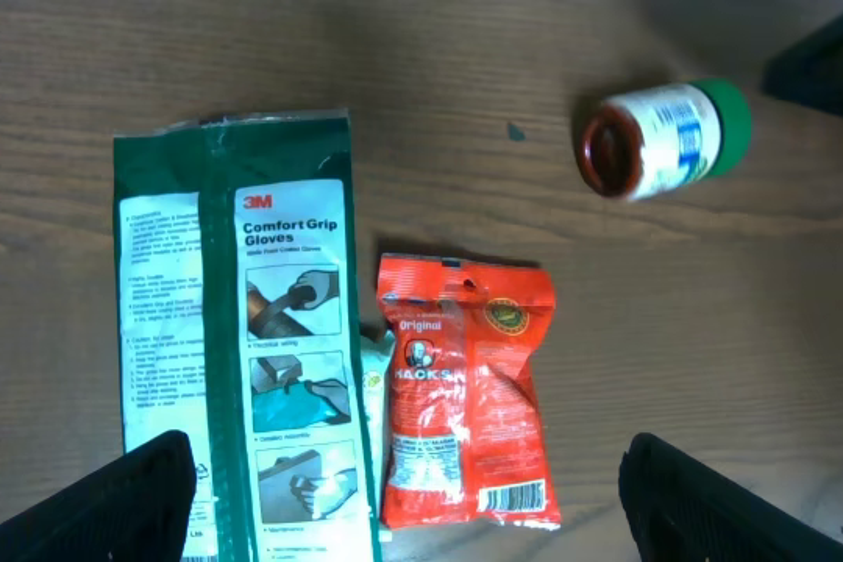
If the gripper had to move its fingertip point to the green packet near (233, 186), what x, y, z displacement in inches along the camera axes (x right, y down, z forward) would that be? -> (-3.7, -3.4, 7.4)
